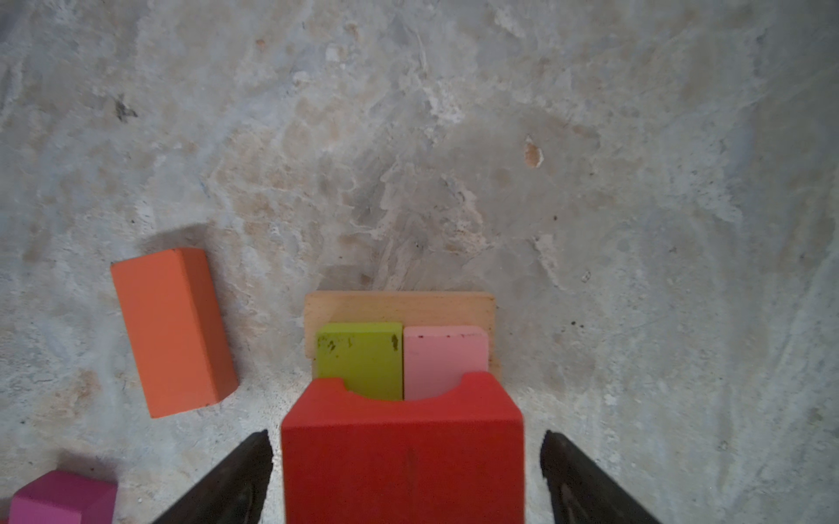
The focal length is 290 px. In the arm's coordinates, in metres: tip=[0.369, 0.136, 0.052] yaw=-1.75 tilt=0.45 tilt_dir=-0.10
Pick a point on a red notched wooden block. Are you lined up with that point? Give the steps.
Red notched wooden block: pixel (380, 461)
Where the gripper would land: (400, 451)
Error right in the image ~ -0.004 m
Error up in the image ~ 0.009 m (measured parallel to the ground, though from here the point appears below the landing spot)
Image right, in the arm's axes = (cos(yaw), sin(yaw)) = (cos(-1.75), sin(-1.75)) = (-0.178, -0.984)
Image up, in the arm's axes = (-sin(yaw), cos(yaw)) = (0.984, -0.178)
Move = error right * image right + error up * image up = -0.004 * (-0.178, -0.984) + 0.009 * (0.984, -0.178) = (0.010, 0.002) m
New position = tip + move = (0.369, 0.136) + (0.010, 0.002) = (0.379, 0.138) m
Distance to move = sqrt(0.010**2 + 0.002**2) = 0.010 m
Lined up (within 0.02 m)? 0.010 < 0.02, so yes
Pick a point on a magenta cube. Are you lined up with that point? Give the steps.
Magenta cube: pixel (62, 497)
Where the gripper would land: (400, 451)
Error right in the image ~ -0.145 m
Error up in the image ~ -0.034 m
Image right, in the arm's axes = (cos(yaw), sin(yaw)) = (cos(-1.75), sin(-1.75)) = (-0.178, -0.984)
Image up, in the arm's axes = (-sin(yaw), cos(yaw)) = (0.984, -0.178)
Move = error right * image right + error up * image up = -0.145 * (-0.178, -0.984) + (-0.034) * (0.984, -0.178) = (-0.008, 0.149) m
New position = tip + move = (0.369, 0.136) + (-0.008, 0.149) = (0.361, 0.285) m
Distance to move = sqrt((-0.008)**2 + 0.149**2) = 0.149 m
Lined up (within 0.02 m)? 0.149 >= 0.02, so no
